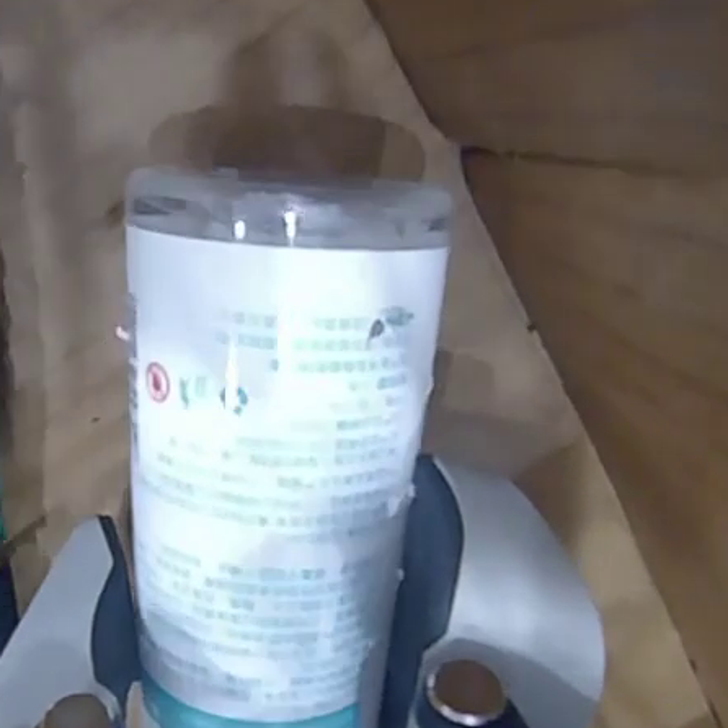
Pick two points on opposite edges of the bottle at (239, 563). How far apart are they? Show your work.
Physical span ≈ 3.4 cm
Opposite edges: (134, 558), (398, 573)
Apparent span = √((398 − 134)² + (573 − 558)²) = 264 px
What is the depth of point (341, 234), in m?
0.08
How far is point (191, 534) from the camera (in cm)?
9.6
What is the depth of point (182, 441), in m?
0.09
